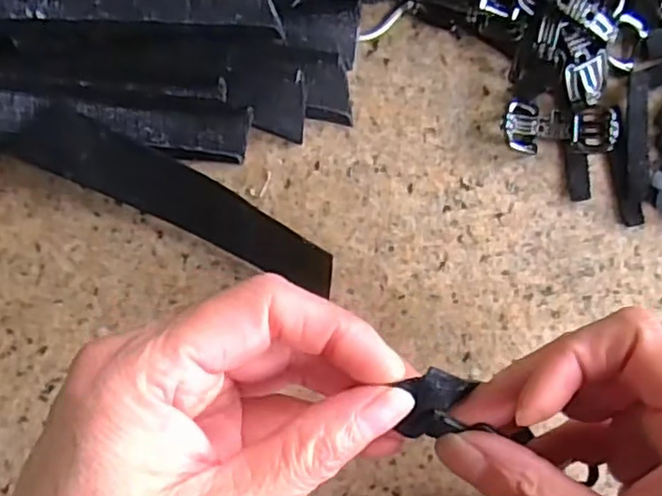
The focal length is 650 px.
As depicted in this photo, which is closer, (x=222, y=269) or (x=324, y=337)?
(x=324, y=337)

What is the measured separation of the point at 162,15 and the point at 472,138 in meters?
0.118

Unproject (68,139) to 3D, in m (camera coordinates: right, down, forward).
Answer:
(-0.090, -0.037, 0.250)

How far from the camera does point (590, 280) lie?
24.4 cm

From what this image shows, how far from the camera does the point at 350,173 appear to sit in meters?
0.254

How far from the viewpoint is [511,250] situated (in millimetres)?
248

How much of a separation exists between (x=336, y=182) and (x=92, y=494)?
145 millimetres

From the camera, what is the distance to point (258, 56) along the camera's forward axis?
246 millimetres

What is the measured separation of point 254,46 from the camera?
246 millimetres

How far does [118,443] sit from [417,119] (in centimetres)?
16.2

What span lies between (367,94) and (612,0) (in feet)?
0.327

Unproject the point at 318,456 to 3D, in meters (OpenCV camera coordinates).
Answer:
(-0.003, 0.053, 0.163)

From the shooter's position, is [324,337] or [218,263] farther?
[218,263]

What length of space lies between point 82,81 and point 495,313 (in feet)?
0.561

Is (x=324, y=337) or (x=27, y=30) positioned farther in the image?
(x=27, y=30)

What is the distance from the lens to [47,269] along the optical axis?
10.21 inches

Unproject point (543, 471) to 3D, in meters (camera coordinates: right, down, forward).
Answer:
(0.059, 0.062, 0.167)

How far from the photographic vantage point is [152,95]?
0.248 meters

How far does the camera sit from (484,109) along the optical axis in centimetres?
25.3

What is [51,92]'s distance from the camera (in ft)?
0.823

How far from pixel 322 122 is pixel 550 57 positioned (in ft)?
0.292
